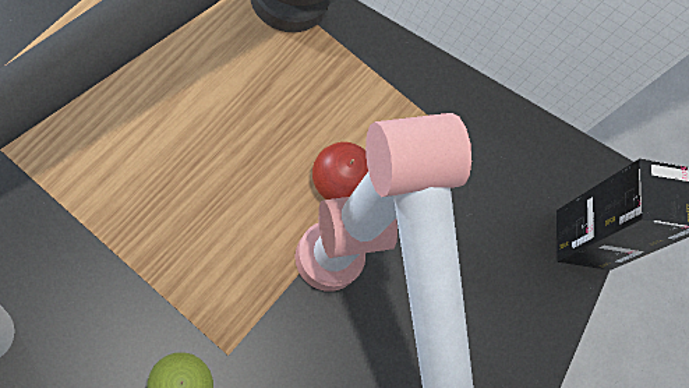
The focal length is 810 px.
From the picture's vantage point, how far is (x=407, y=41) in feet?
3.676

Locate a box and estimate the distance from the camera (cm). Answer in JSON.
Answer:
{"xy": [631, 215], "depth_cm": 91.2}

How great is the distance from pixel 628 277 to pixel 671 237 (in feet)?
3.384

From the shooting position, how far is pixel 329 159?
0.964m

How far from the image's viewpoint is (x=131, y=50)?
0.766 m

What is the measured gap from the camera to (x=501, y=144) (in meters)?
1.101

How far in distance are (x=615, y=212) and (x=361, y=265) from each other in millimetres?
290

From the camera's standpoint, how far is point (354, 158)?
38.02 inches

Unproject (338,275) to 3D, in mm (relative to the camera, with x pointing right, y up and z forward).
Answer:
(-8, -95, 952)

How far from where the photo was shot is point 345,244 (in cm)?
82.5

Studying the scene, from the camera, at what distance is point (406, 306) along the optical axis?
39.32 inches

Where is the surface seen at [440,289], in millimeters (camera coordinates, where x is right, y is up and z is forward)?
(81, -82, 709)

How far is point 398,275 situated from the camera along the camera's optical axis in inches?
39.71
